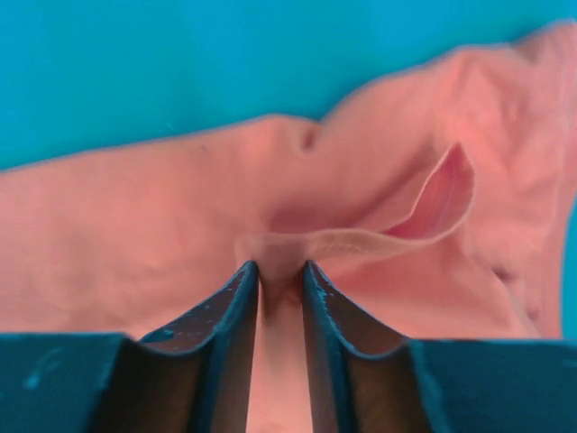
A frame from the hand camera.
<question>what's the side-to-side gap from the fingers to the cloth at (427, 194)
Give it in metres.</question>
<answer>right 0.074 m</answer>
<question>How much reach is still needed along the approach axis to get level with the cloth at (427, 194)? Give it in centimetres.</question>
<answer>4.3 cm</answer>
